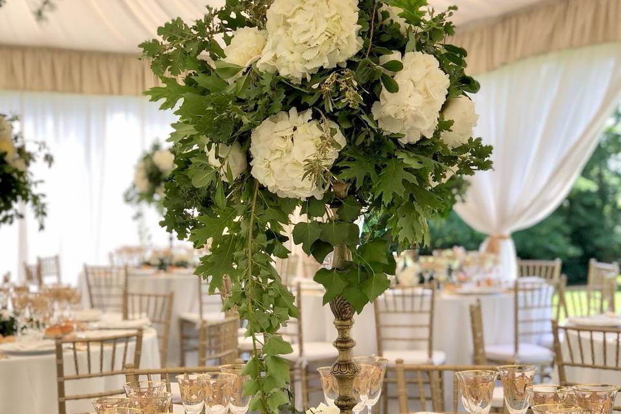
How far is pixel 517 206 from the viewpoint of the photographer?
26.5 ft

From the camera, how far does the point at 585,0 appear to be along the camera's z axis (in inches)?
280

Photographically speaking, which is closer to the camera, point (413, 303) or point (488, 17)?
point (413, 303)

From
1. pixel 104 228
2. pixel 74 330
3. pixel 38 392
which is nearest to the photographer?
pixel 38 392

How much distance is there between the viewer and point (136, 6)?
7.34m

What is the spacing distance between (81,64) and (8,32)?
3.47 feet

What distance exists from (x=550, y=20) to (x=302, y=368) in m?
4.47

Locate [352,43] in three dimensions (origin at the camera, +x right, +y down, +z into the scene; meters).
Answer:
(0.07, -0.26, 1.23)

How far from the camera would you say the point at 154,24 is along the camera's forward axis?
767 cm

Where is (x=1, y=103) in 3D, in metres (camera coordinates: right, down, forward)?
(-3.89, -1.30, 9.71)

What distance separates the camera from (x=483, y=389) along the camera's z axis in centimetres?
175

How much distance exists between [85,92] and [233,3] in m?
9.10

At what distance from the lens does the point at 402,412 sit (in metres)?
2.19

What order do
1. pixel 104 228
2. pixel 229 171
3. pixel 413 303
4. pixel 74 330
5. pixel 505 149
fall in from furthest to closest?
pixel 104 228 > pixel 505 149 > pixel 413 303 > pixel 74 330 > pixel 229 171

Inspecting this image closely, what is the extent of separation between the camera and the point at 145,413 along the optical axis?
1.63m

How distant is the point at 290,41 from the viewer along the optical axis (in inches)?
48.0

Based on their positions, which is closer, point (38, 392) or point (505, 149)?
point (38, 392)

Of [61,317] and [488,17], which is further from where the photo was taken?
[488,17]

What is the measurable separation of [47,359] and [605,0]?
570 cm

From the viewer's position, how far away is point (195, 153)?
4.61ft

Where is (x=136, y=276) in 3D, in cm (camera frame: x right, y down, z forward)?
(-159, 64, 708)

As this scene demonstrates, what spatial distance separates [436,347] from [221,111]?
4.60 m

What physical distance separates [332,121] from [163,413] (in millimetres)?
789
